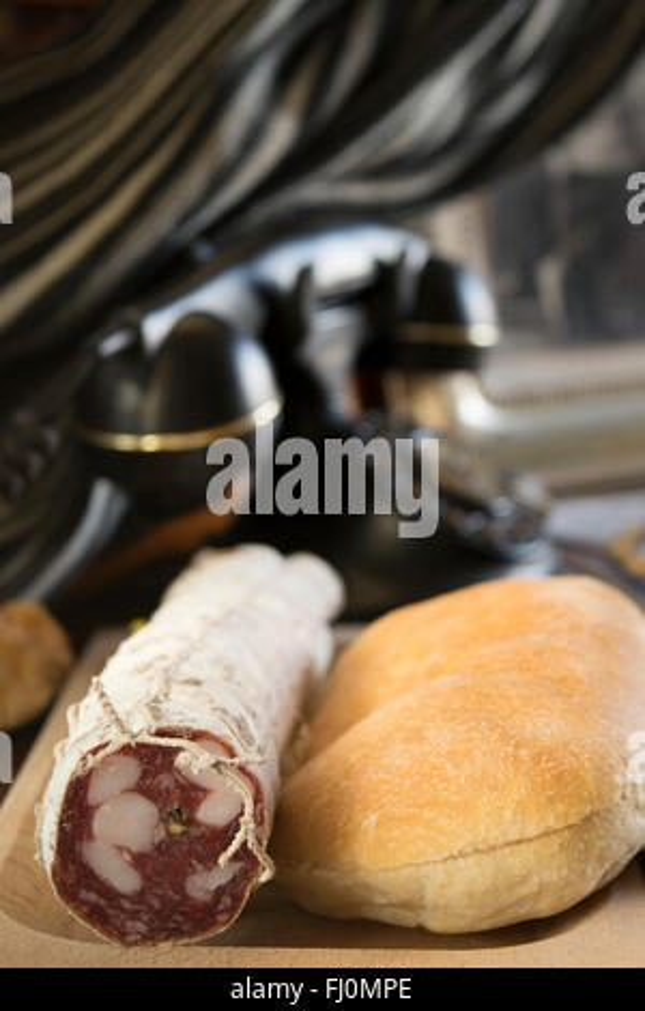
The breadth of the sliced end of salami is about 60 mm.
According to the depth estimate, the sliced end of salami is 560 mm from the camera.
